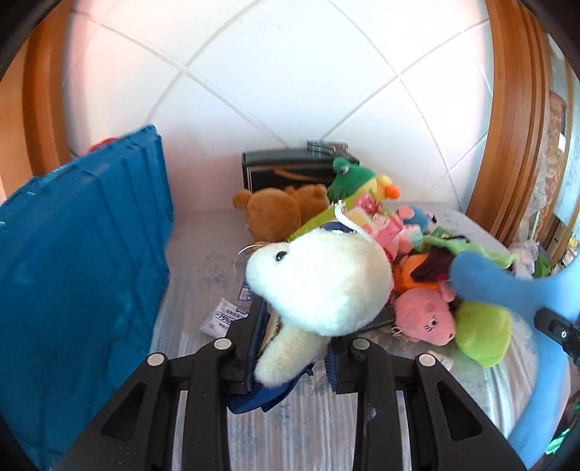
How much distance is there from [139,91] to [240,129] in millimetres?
312

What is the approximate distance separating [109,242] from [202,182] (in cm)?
44.3

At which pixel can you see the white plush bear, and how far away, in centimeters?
(319, 286), 6.7 centimeters

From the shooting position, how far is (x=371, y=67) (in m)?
0.425

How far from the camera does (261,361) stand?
76mm

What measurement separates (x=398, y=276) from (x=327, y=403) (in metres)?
0.246

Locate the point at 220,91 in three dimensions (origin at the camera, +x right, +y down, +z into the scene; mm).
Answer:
(-170, -379, 435)

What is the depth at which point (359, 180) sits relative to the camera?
43.7 cm

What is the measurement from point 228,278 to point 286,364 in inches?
15.21

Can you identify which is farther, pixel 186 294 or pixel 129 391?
pixel 186 294

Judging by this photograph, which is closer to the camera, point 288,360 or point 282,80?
point 288,360

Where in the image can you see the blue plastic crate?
[79,261]

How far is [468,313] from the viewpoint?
0.275 m

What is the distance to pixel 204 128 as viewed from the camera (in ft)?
1.618

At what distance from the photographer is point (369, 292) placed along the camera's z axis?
0.210ft

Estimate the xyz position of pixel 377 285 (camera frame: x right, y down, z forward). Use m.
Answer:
(0.027, 0.012, 0.065)

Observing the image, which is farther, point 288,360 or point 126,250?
point 126,250

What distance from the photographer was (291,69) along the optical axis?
1.383 feet

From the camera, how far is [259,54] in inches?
15.21
